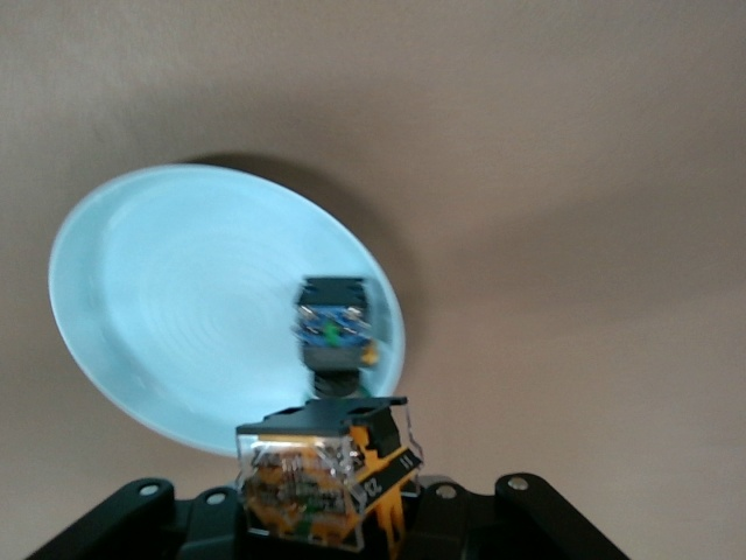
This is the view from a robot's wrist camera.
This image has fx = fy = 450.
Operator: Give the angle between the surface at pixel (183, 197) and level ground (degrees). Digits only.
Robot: 8
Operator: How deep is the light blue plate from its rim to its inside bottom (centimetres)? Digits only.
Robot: 2.0
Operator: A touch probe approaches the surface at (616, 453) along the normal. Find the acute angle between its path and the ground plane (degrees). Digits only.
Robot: 90
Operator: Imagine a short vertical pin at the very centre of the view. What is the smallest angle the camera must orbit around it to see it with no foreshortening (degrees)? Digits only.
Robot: 60
